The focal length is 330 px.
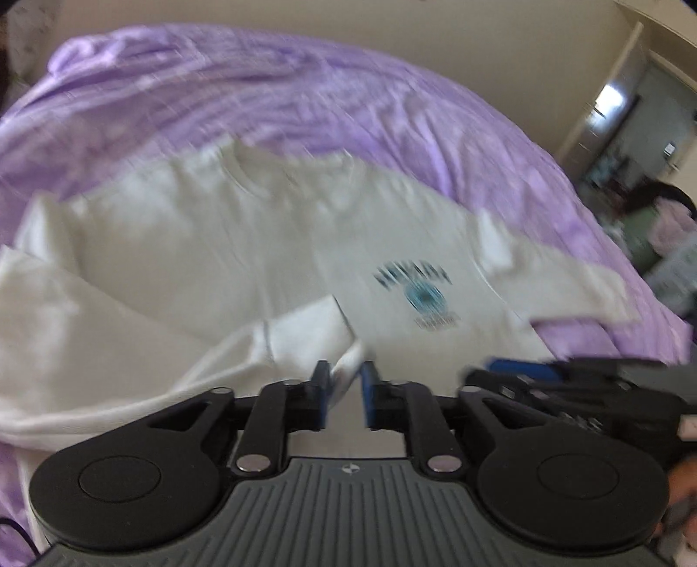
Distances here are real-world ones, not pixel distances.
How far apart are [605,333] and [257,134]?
1.989 ft

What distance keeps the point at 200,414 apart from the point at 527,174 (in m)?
0.79

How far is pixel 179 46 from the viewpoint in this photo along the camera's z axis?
1.669 ft

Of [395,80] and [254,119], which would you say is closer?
[254,119]

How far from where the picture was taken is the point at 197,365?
7.99 inches

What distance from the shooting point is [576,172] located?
2.42 metres

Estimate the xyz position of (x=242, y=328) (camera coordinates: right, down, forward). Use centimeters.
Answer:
(-8.1, 2.9, 24.0)

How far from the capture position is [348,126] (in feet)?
1.62

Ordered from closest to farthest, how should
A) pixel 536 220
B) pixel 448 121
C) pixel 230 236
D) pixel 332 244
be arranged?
pixel 230 236
pixel 332 244
pixel 536 220
pixel 448 121

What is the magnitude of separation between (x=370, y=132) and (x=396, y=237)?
243 millimetres

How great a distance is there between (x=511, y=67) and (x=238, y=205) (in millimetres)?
2289

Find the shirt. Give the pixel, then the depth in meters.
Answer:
[244, 244], 0.288 meters

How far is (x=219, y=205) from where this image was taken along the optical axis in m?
0.30

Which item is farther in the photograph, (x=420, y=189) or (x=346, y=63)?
(x=346, y=63)

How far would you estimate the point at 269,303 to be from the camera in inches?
10.40

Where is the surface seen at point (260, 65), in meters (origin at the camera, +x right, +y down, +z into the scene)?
(-0.192, -0.493, 0.566)

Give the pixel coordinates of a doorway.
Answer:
(631,131)

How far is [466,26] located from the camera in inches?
53.95

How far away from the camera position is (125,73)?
1.208ft
